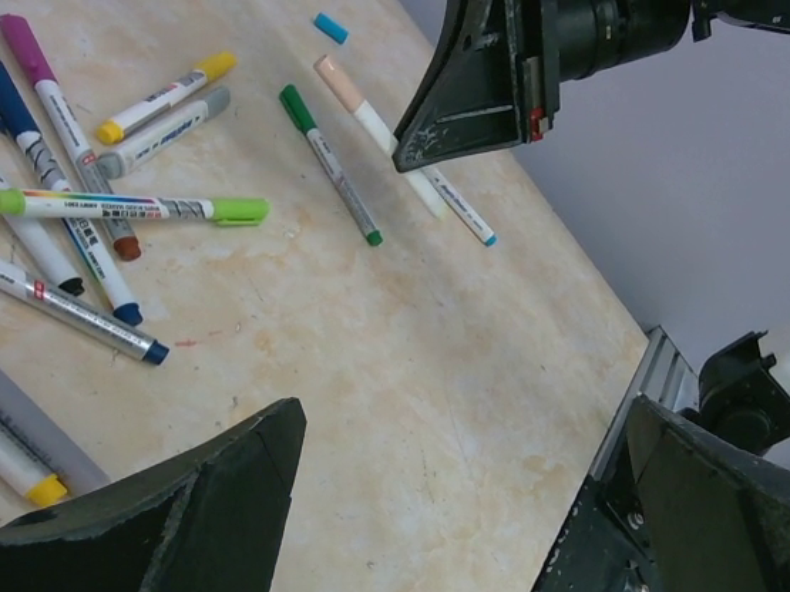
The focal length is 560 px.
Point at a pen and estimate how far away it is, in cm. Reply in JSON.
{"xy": [292, 100], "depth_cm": 41.2}
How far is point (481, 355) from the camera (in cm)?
43.1
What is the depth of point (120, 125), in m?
0.283
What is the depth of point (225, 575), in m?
0.102
